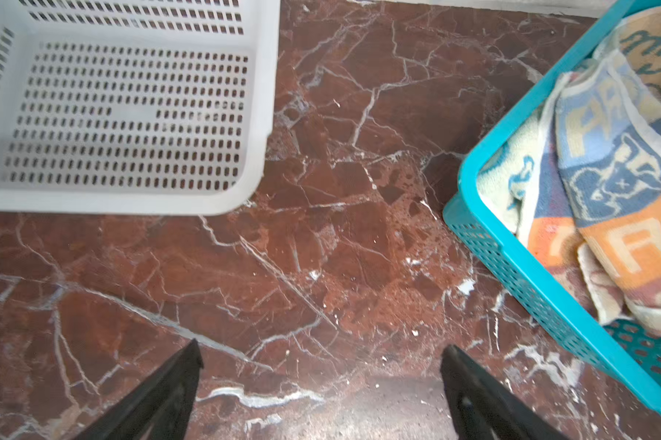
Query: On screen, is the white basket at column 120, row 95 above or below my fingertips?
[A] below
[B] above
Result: B
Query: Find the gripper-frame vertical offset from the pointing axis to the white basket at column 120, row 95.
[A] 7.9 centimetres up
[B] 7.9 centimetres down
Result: A
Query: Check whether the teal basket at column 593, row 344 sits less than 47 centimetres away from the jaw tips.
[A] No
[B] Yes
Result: B
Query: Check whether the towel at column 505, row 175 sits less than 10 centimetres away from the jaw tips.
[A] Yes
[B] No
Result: B
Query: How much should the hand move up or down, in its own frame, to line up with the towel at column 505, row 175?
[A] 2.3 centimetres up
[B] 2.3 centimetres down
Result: A
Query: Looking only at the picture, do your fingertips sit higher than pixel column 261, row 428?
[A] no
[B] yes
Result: B
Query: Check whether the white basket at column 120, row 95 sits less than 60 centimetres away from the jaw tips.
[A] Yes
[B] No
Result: A
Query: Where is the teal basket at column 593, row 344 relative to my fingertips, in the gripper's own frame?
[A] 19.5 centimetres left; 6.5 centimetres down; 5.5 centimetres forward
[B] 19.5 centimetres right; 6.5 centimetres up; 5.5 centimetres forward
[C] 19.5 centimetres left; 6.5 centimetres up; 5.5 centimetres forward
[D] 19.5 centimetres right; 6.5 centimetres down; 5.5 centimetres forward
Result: D
